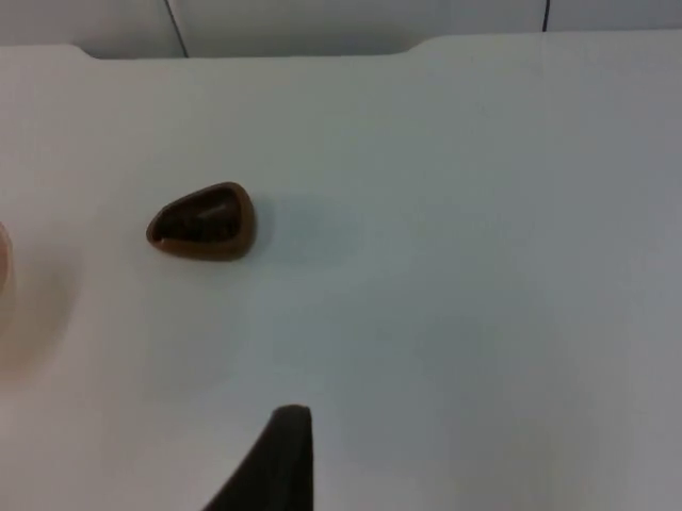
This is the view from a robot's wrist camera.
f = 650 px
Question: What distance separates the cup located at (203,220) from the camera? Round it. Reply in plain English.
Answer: The z-distance from the camera to the cup located at (203,220) is 57cm.

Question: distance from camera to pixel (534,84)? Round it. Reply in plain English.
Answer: The image puts pixel (534,84) at a depth of 63cm.

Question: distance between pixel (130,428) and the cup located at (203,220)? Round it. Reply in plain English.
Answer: The segment joining pixel (130,428) and the cup located at (203,220) has a length of 19cm.

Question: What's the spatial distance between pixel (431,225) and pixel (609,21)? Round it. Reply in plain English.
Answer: A string stretched from pixel (431,225) to pixel (609,21) would measure 31cm.

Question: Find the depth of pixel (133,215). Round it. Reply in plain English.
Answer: Pixel (133,215) is at a depth of 60cm.

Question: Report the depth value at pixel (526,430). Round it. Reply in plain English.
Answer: Pixel (526,430) appears at a camera distance of 45cm.

